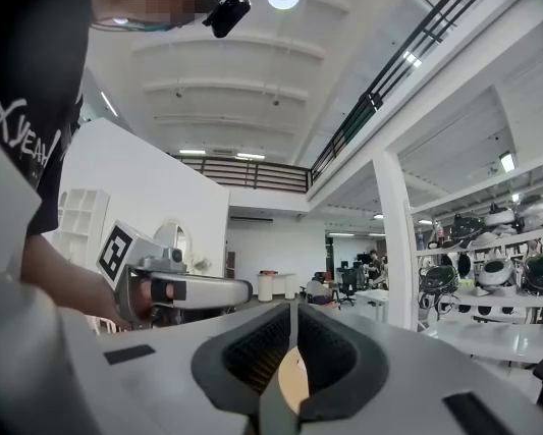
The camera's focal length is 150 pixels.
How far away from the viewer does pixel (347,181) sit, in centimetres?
About 234.9 centimetres.
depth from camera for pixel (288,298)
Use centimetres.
Estimated at 416.3 centimetres.
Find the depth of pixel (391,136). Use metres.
Estimated at 1.329 metres.
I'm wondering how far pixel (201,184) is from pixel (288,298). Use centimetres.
I get 382.9 centimetres.
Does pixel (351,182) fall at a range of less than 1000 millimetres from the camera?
No.
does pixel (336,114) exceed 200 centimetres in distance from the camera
Yes.
